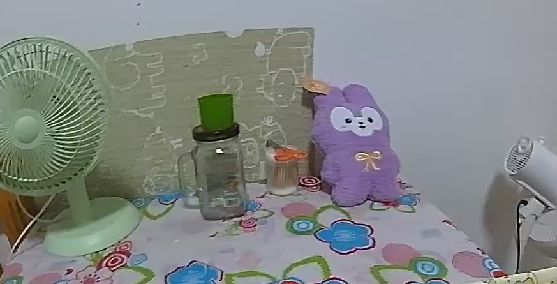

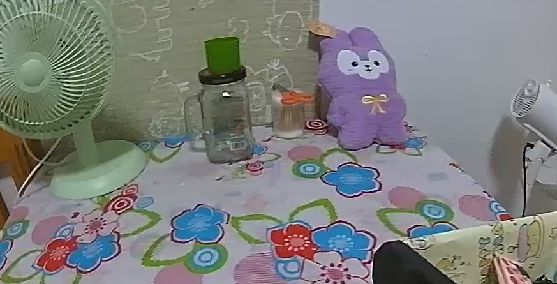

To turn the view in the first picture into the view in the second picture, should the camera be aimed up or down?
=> down
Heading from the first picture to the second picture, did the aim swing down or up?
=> down
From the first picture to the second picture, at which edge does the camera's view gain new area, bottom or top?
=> bottom
